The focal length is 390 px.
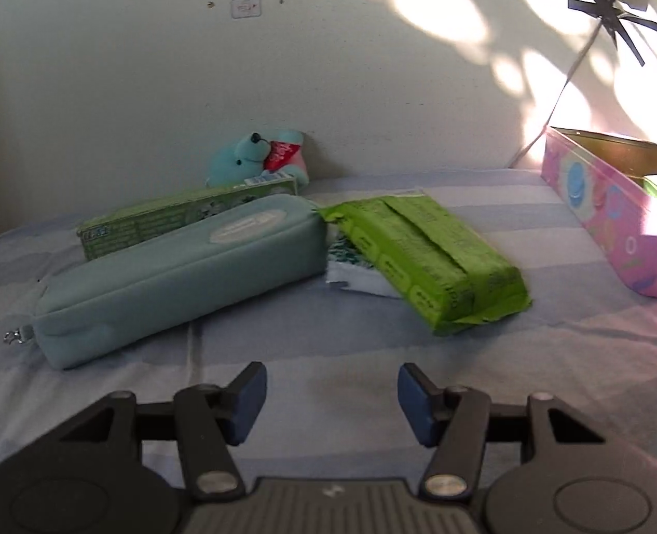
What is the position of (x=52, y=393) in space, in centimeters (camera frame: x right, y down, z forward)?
(-16.3, 7.3, 17.7)

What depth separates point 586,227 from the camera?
0.308 m

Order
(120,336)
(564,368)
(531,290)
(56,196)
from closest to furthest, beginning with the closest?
(564,368), (120,336), (531,290), (56,196)

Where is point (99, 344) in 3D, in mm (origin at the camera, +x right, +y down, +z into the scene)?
(-135, 44, 195)

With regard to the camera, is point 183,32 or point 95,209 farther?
point 95,209

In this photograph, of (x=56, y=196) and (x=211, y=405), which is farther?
(x=56, y=196)

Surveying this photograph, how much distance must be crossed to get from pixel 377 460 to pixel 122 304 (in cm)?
15.8

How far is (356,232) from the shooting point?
0.232 m

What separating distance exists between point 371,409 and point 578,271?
0.643 ft

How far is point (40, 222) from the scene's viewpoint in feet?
1.394

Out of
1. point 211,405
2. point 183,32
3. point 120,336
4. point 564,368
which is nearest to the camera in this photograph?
point 211,405

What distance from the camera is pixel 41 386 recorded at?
0.593 ft

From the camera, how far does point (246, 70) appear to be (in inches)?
15.21

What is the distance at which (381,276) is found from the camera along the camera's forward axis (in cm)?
23.0

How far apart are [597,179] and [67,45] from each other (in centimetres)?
58.3

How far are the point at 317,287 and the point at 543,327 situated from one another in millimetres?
146

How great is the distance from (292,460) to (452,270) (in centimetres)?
12.4

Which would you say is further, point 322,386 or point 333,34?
point 333,34

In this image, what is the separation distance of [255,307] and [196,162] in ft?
0.887

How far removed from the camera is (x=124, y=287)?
20.2 centimetres

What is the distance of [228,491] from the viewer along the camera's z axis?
5.7 centimetres

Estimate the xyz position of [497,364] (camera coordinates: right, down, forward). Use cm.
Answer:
(8.8, 5.0, 18.4)

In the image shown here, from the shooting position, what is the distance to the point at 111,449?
0.062 metres
